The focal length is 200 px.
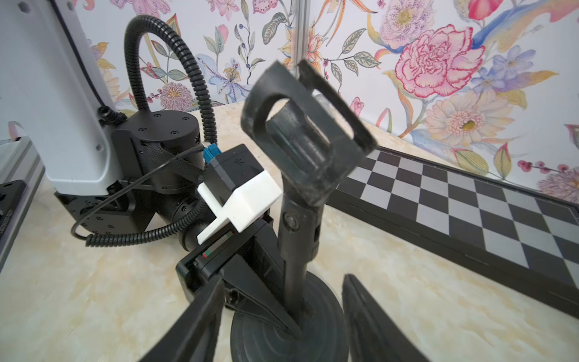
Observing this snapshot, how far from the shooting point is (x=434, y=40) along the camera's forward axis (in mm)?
407

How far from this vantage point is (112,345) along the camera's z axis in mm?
193

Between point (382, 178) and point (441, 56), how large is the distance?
0.291 m

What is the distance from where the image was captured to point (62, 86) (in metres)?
0.144

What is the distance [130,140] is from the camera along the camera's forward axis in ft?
0.573

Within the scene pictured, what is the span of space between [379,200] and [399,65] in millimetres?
355

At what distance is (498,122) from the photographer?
14.46 inches

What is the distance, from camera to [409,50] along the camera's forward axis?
0.448 meters

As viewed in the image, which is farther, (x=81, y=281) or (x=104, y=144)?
(x=81, y=281)

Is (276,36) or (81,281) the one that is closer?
(81,281)

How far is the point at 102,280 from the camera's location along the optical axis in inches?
9.36

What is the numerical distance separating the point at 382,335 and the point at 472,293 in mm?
270

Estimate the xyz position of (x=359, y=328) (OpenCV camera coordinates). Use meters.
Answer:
(0.028, 0.054, 0.076)

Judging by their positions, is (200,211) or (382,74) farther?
(382,74)

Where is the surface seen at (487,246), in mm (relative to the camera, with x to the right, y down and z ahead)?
(239, 79, 236)

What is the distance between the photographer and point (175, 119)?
199 mm

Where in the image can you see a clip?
(307, 131)

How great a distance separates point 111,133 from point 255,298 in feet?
0.587
